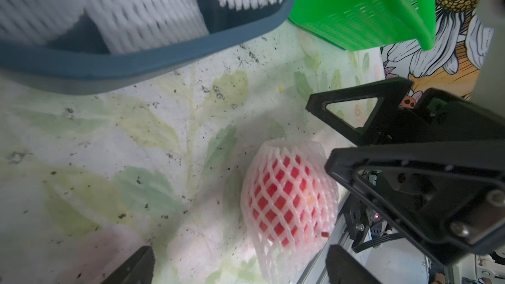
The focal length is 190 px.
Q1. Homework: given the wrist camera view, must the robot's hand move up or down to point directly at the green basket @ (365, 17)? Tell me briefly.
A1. Should be up.

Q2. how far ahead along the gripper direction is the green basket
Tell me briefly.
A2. It's 153 mm.

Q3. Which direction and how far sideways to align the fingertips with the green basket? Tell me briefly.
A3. About 116 mm right.

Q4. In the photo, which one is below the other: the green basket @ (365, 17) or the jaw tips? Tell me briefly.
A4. In the photo, the jaw tips are below the green basket @ (365, 17).

